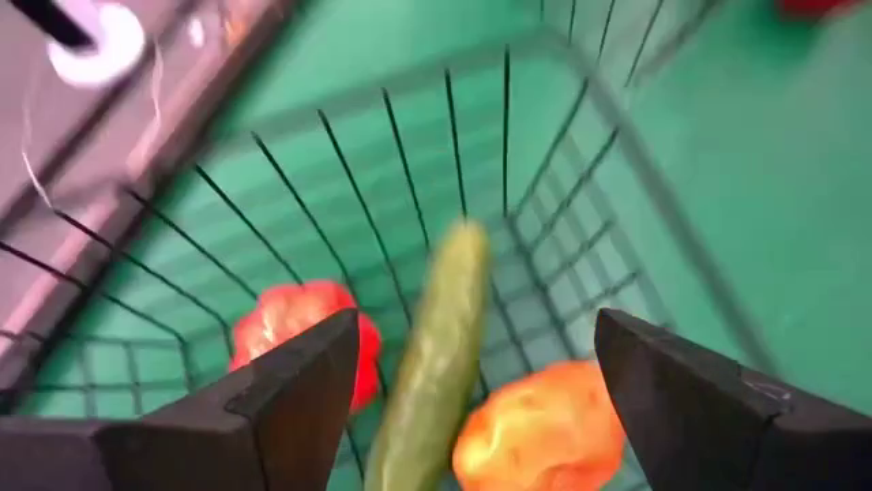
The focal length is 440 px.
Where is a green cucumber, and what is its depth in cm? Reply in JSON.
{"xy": [439, 340], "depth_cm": 23.0}
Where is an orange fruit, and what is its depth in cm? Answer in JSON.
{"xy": [537, 430], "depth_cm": 20.3}
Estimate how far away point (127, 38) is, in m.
0.36
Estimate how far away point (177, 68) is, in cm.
34.2
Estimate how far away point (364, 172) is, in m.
0.31
